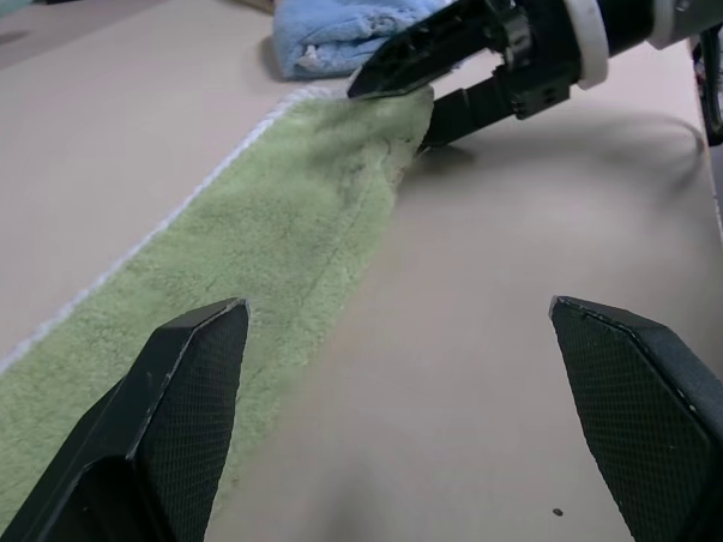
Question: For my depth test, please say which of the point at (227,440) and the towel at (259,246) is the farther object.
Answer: That's the towel at (259,246).

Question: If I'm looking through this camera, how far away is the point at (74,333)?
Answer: That's 19.0 cm.

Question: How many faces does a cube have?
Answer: A cube has six faces.

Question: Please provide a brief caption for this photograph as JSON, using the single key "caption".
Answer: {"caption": "A robotic gripper holds the corner of a green cloth on a pale surface"}

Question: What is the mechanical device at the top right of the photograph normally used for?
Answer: It is a robotic gripper, which is normally used for grasping and moving objects.

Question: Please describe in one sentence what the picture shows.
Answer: A black gripper grasps the end of a light green cloth with a white edge on a pale surface, with a folded blue cloth behind it and the two dark fingers of another gripper in the foreground.

